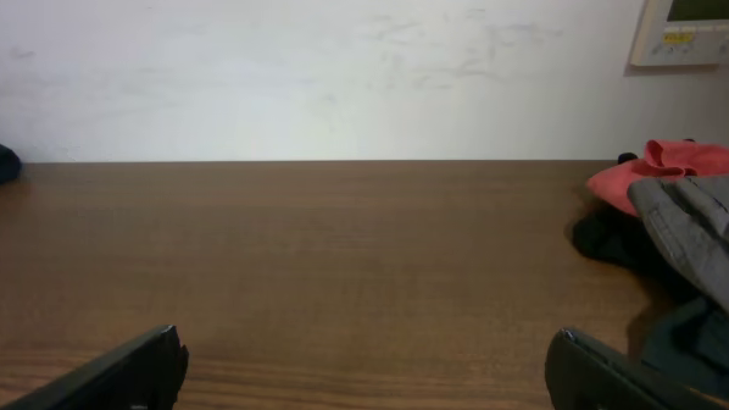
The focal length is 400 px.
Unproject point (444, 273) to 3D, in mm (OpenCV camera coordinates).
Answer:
(78, 67, 386)

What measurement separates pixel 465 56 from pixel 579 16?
0.503 ft

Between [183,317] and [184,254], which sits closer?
[183,317]

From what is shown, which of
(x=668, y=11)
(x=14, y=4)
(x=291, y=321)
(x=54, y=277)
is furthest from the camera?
(x=14, y=4)

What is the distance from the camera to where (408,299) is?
14.03 inches

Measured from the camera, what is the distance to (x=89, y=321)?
344 millimetres

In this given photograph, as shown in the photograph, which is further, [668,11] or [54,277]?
[668,11]

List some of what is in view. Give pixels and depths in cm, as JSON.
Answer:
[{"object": "white wall panel", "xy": [652, 46], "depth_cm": 52.3}]

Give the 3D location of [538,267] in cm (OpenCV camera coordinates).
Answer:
(17.1, 6.2, 39.0)

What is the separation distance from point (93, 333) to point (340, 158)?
39.9 cm

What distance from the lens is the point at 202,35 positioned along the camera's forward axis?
0.551 meters

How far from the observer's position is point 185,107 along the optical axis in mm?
603

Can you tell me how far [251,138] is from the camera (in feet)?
2.039

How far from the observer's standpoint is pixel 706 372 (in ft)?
0.903

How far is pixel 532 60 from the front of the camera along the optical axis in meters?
0.545

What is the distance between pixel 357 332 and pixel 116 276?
0.257m

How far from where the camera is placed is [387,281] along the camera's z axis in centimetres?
37.9

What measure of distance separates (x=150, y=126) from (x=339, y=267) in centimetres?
42.6
